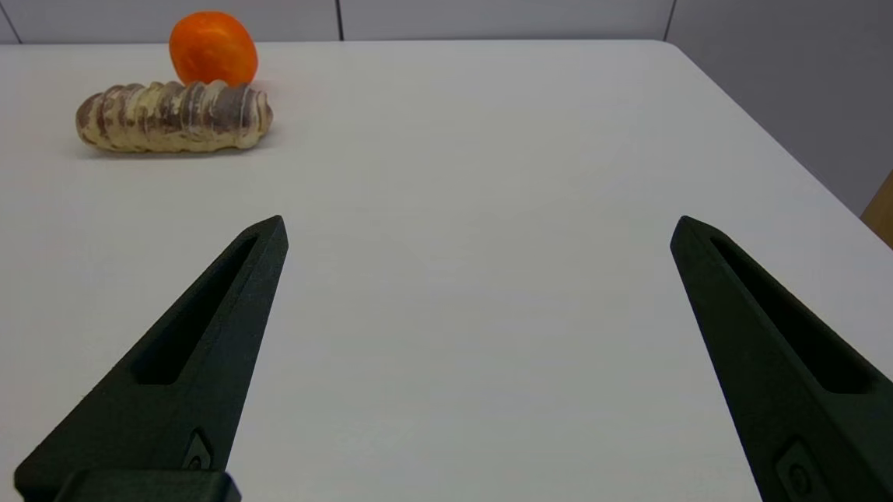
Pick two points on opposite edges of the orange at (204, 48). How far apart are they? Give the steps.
True size: about 7.6 cm
Edge pixels: (169, 48), (255, 48)
Size in the image = 255 - 169 = 86 px
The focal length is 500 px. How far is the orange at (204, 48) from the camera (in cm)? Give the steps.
Depth = focal length * true size / size in the image = 500 * 7.6 / 86 = 44.2 cm
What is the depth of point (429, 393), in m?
0.259
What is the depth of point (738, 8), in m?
0.607
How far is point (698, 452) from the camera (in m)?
0.234
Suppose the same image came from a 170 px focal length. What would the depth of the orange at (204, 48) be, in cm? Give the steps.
Depth = focal length * true size / size in the image = 170 * 7.6 / 86 = 15.0 cm
